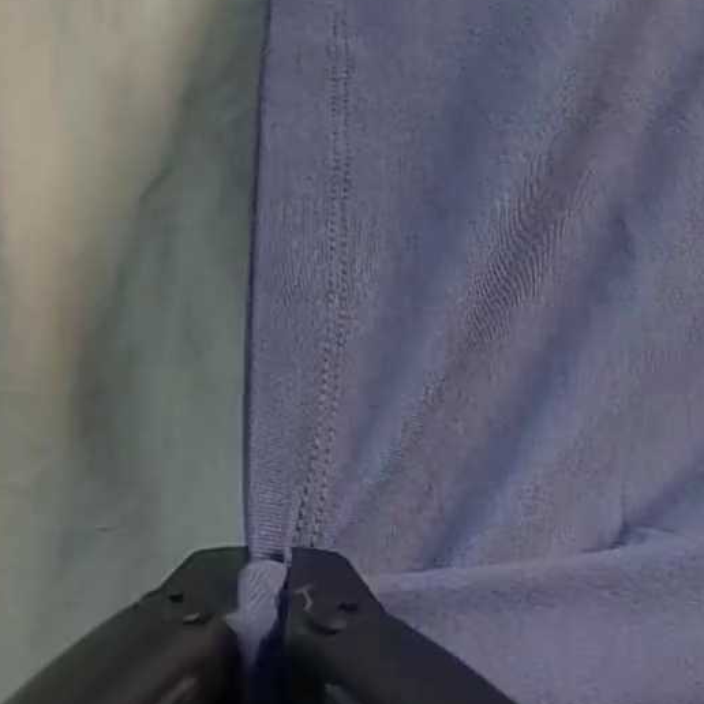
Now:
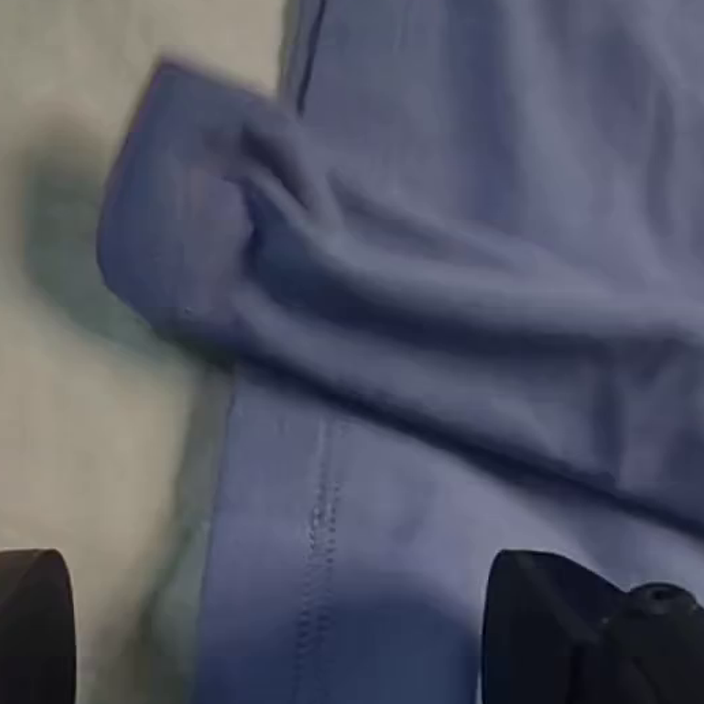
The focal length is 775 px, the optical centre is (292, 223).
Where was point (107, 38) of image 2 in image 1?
out of view
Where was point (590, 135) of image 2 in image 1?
out of view
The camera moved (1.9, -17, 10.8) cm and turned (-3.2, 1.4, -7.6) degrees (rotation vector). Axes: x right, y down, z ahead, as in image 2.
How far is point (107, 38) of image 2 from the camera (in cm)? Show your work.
Same point in image 1: out of view, so can't triangulate
Depth ~ 16.6 cm
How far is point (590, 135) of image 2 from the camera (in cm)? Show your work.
Same point in image 1: out of view, so can't triangulate
Depth ~ 17.1 cm
